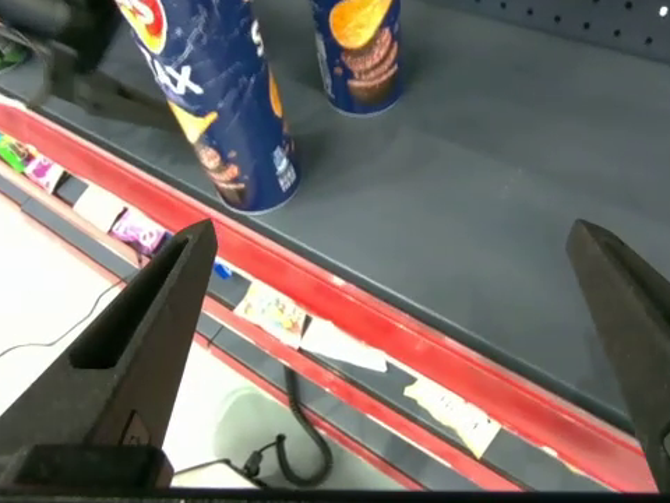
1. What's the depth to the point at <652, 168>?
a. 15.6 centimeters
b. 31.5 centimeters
b
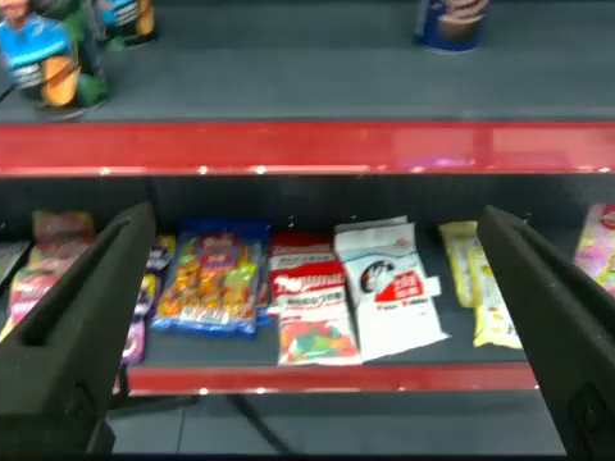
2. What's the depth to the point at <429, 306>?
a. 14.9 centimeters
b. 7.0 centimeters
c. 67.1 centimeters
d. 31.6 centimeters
c
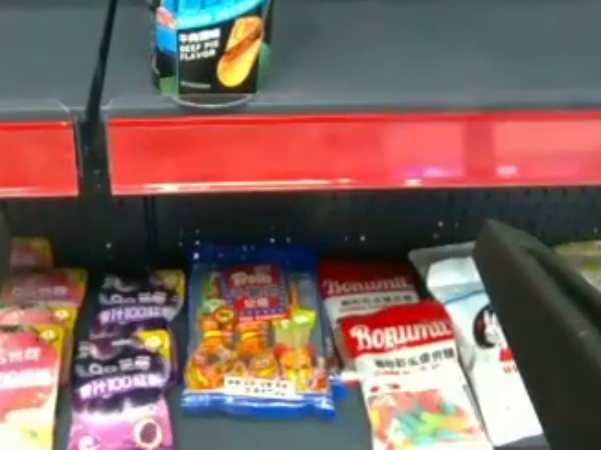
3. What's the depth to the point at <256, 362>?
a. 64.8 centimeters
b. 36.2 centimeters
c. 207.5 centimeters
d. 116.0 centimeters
a
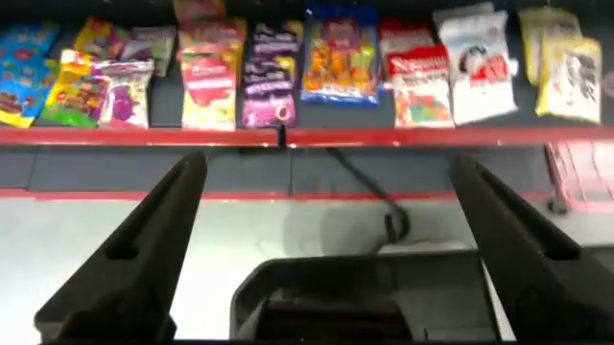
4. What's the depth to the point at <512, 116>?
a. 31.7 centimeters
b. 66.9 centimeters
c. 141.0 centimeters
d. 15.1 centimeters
b
